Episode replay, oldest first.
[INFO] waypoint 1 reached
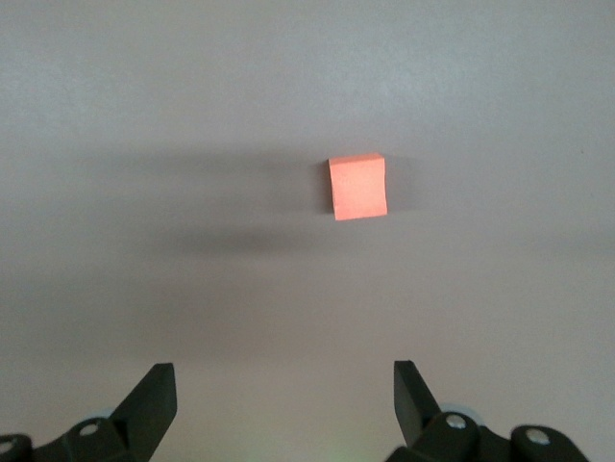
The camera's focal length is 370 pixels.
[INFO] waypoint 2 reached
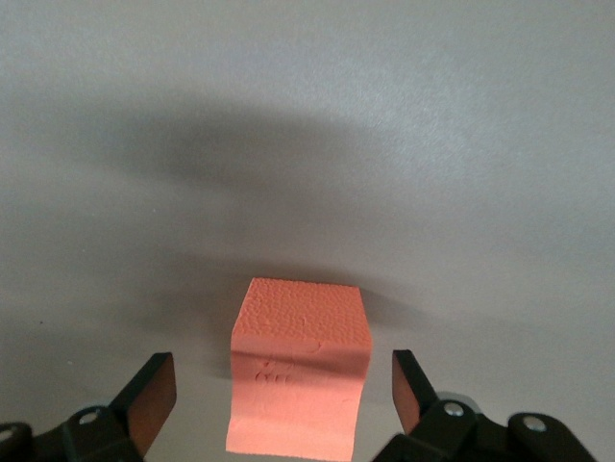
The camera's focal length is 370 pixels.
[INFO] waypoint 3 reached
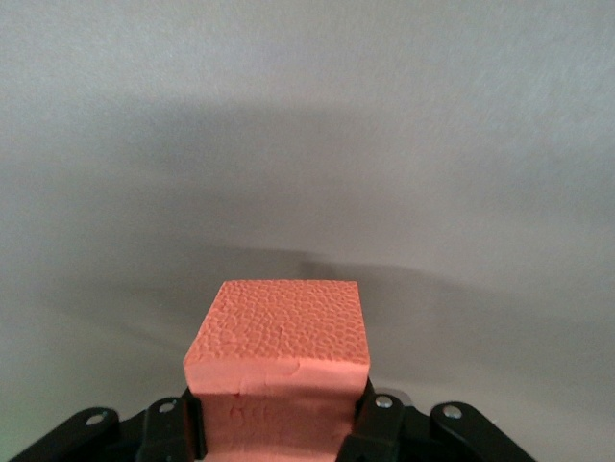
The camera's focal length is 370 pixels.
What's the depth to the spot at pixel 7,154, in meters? 0.233 m
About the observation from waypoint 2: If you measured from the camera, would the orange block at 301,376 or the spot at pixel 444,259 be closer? The orange block at 301,376
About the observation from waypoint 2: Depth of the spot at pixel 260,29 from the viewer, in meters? 0.173 m
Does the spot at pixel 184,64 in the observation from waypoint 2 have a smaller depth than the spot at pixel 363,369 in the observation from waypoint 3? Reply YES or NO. NO
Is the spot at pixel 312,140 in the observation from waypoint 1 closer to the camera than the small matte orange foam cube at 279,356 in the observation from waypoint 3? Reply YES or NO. NO
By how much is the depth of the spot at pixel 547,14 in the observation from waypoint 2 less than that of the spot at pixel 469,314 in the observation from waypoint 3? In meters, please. 0.045 m
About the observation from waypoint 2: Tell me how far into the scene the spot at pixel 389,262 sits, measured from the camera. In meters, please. 0.201 m
